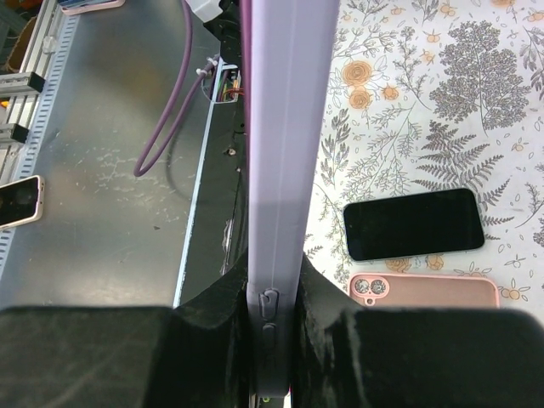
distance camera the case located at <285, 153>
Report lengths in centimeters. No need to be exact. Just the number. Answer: 6
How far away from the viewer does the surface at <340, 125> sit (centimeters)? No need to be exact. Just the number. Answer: 44
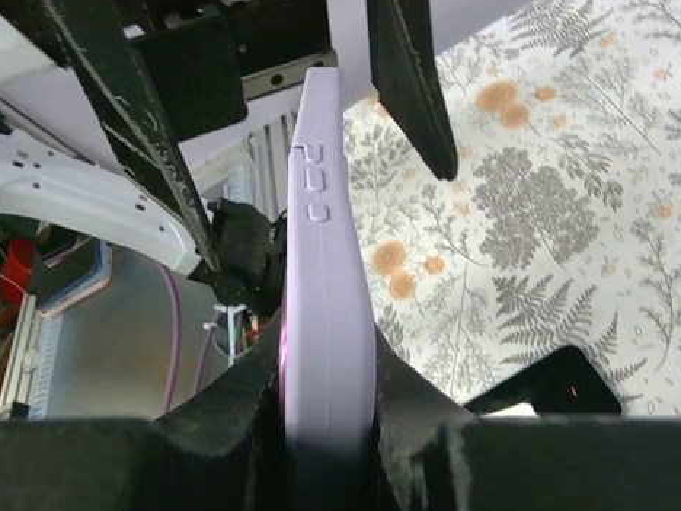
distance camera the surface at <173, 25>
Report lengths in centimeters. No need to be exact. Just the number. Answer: 22
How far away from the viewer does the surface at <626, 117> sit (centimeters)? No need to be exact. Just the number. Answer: 54
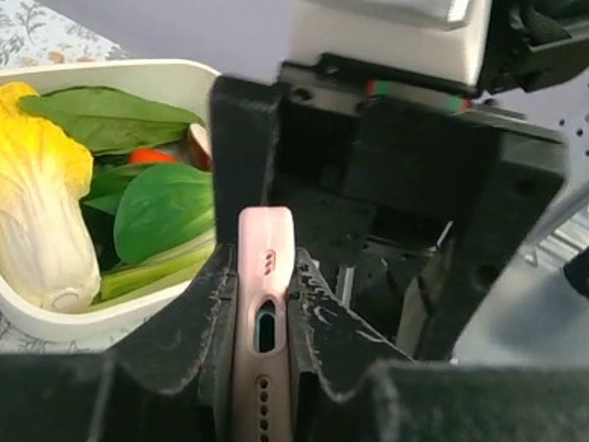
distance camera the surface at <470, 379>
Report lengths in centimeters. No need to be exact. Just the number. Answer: 3
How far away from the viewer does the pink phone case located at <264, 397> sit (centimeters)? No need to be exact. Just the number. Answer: 10
